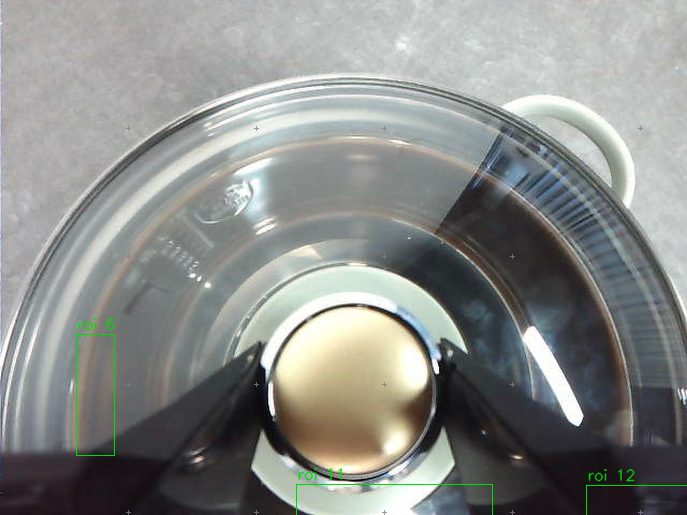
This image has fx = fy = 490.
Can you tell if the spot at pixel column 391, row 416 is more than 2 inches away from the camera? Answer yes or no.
yes

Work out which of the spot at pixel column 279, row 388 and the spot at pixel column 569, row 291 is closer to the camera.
the spot at pixel column 279, row 388

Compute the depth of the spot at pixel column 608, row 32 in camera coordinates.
14.5 inches

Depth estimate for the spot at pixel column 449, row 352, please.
5.6 inches

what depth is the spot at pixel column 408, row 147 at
7.8 inches

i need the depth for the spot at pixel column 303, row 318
5.3 inches

